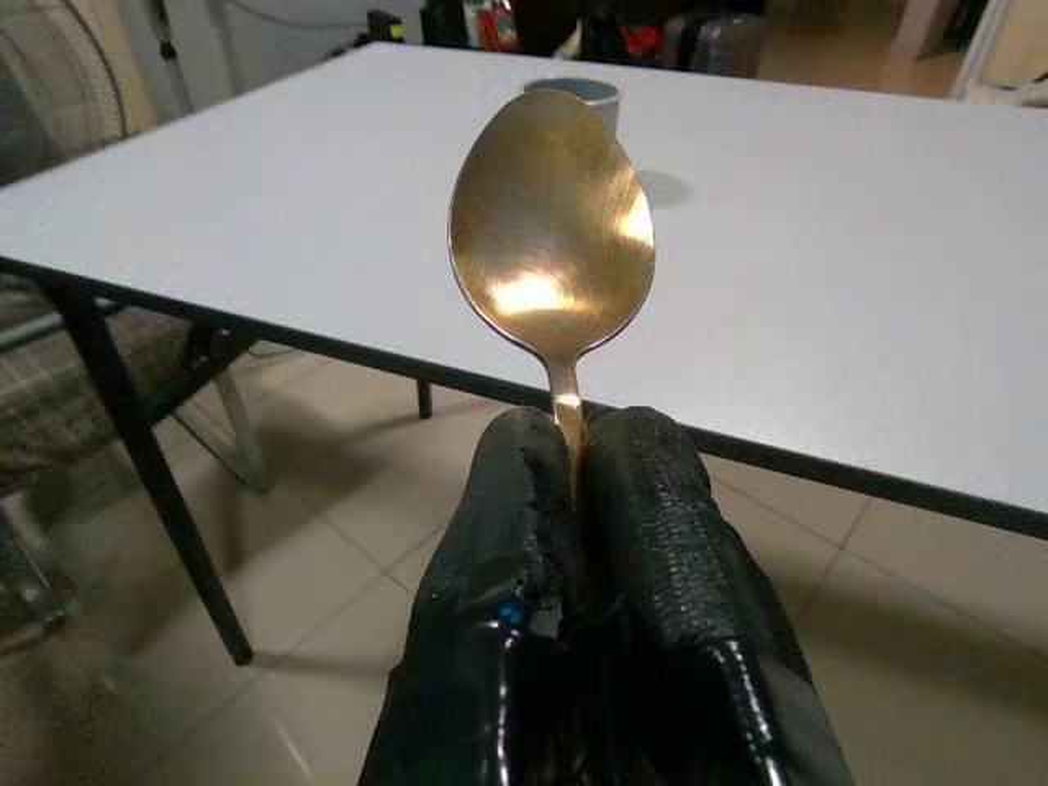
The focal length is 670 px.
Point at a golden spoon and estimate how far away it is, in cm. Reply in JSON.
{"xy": [552, 230], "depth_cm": 12.7}
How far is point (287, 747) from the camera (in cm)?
80.1
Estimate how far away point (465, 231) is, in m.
0.12
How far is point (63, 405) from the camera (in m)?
0.80
